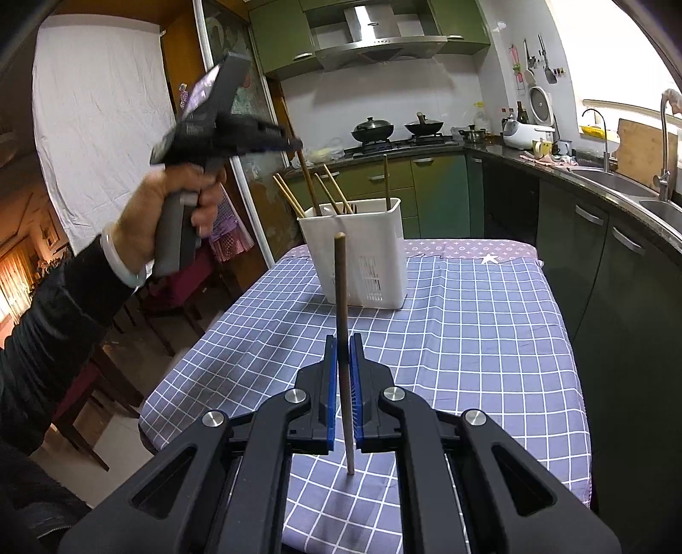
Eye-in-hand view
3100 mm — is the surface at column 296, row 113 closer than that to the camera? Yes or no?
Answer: Yes
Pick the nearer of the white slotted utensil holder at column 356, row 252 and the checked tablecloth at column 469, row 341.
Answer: The checked tablecloth
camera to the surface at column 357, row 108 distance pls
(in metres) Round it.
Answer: 1.88 m
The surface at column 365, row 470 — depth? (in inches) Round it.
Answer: 8 in
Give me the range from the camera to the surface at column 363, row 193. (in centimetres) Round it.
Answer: 176 cm
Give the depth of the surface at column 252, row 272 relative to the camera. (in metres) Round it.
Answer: 1.58 m
